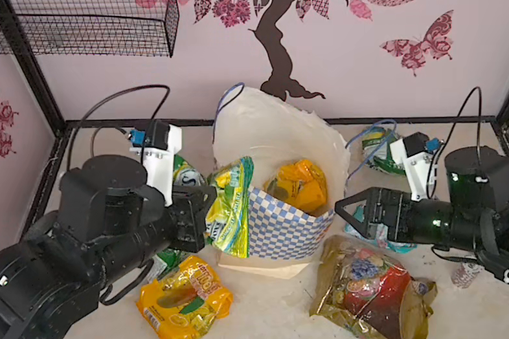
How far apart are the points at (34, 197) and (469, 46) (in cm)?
112.4
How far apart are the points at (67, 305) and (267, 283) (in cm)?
60.2
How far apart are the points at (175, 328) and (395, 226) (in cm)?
46.4
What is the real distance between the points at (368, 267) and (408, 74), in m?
0.56
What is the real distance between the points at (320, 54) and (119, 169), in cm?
81.0
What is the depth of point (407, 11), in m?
1.06
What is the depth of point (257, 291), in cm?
94.6
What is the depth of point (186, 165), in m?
0.67
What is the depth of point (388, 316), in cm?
84.4
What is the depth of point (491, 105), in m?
1.27
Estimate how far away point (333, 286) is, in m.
0.87
